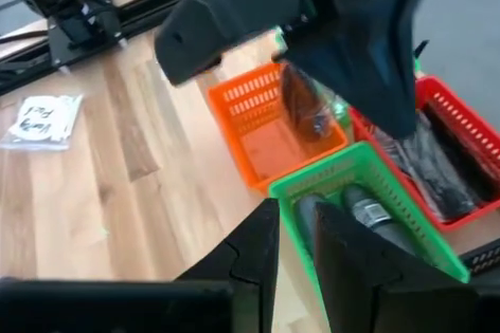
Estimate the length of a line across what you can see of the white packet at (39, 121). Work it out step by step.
Actual size ≈ 8.2 cm
Opposite edges: (38, 149), (40, 96)
Size in the image = √((40 − 38)² + (149 − 96)²) = 53 px
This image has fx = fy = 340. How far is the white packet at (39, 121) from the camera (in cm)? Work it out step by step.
Depth = focal length × actual size / size in the image = 340 × 8.2 / 53 = 52.6 cm
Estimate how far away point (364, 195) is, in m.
0.349
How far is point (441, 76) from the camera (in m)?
1.460
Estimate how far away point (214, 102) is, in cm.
41.9
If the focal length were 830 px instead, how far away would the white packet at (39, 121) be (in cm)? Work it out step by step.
Depth = focal length × actual size / size in the image = 830 × 8.2 / 53 = 128.4 cm
